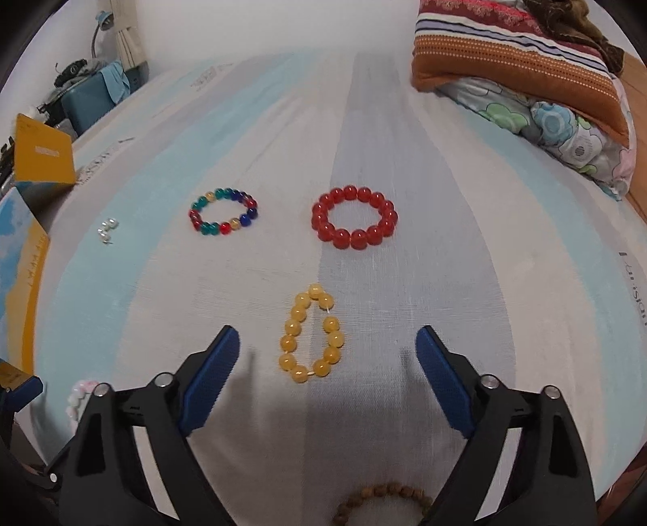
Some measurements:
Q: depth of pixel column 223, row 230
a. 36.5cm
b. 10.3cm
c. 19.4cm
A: c. 19.4cm
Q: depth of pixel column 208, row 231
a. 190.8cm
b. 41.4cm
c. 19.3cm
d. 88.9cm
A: c. 19.3cm
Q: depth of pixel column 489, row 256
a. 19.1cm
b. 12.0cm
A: a. 19.1cm
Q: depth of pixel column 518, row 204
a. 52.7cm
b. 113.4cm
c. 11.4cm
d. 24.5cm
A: d. 24.5cm
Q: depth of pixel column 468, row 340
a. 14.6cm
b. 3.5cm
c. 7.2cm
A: a. 14.6cm
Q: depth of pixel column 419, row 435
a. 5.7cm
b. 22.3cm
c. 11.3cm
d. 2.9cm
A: c. 11.3cm
